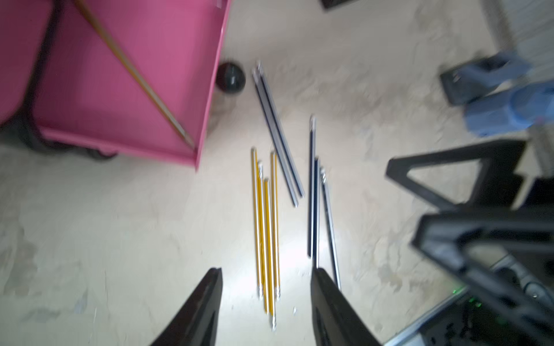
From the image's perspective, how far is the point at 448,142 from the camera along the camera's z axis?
1.059 ft

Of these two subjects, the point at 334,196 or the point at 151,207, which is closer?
the point at 151,207

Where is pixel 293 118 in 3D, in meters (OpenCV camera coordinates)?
(0.033, -0.068, 0.277)

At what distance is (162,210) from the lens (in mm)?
244

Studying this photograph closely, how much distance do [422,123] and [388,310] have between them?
0.28 meters

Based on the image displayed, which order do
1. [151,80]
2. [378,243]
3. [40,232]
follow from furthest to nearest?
[378,243]
[40,232]
[151,80]

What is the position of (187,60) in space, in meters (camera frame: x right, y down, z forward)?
(-0.088, -0.108, 0.206)

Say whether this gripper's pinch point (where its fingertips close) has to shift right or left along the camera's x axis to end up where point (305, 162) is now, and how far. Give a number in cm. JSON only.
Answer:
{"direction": "right", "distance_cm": 5.1}

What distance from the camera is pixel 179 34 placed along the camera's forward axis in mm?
203

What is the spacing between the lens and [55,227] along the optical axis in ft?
0.73

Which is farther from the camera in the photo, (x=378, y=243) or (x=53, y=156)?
(x=378, y=243)

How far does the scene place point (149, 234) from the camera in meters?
0.24

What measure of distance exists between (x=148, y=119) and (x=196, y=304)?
0.587ft

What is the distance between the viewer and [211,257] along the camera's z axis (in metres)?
0.25

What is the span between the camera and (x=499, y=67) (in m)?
0.31

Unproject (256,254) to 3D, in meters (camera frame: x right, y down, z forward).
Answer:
(-0.019, 0.108, 0.261)

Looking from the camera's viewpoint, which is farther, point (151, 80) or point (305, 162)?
point (305, 162)

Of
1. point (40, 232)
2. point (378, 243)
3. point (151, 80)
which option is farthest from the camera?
point (378, 243)

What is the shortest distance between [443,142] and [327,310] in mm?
376

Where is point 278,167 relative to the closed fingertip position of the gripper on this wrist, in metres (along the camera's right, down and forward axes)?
(0.012, -0.052, 0.176)

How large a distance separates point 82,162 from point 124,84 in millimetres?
118

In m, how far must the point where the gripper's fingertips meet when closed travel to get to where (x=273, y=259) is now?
0.18

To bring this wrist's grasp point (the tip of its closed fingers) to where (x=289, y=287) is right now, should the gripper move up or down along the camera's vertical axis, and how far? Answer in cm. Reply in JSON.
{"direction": "down", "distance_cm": 10.3}

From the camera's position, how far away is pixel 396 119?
0.31 metres

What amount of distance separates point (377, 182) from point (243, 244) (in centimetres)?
21.9

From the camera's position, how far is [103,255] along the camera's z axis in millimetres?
231

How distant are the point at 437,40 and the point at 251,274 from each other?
1.509 ft
